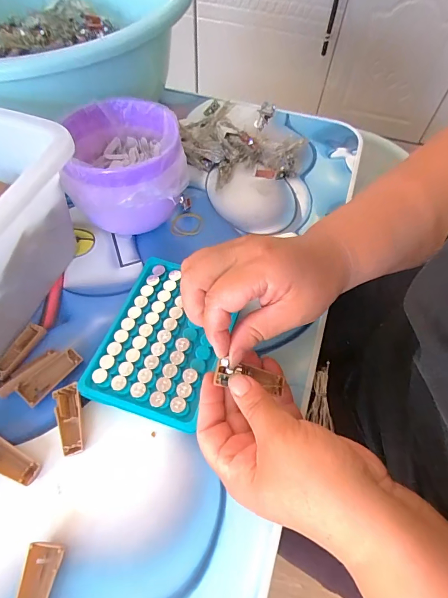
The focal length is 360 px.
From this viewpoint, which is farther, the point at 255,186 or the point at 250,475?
the point at 255,186

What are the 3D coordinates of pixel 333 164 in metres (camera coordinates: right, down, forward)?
(0.132, -0.162, 0.435)

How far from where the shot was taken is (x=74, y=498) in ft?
0.79

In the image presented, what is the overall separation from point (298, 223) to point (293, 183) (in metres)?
0.06

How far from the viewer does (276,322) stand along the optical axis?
24.0cm

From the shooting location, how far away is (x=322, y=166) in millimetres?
433

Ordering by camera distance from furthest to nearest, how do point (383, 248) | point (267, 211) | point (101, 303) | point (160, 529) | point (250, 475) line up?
1. point (267, 211)
2. point (101, 303)
3. point (383, 248)
4. point (160, 529)
5. point (250, 475)

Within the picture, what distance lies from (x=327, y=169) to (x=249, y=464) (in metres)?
0.35

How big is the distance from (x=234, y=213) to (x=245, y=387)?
21.3 cm

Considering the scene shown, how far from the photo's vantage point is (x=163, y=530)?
0.760 feet

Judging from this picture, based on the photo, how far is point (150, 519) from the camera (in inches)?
9.26

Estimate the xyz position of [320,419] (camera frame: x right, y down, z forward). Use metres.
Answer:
(0.075, 0.093, 0.277)

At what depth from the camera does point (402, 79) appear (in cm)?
97.1

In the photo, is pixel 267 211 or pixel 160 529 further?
pixel 267 211

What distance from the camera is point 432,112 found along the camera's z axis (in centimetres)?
101.8

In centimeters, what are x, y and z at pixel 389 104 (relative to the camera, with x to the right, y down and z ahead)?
(46.6, -54.7, 102.4)

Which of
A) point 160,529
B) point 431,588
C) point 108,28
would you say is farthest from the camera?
point 108,28

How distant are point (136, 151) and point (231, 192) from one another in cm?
11.0

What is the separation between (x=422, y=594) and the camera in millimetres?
156

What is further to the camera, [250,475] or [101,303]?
[101,303]

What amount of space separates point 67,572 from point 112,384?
0.12m

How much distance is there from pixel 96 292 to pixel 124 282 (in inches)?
1.05

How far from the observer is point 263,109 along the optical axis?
0.43 metres
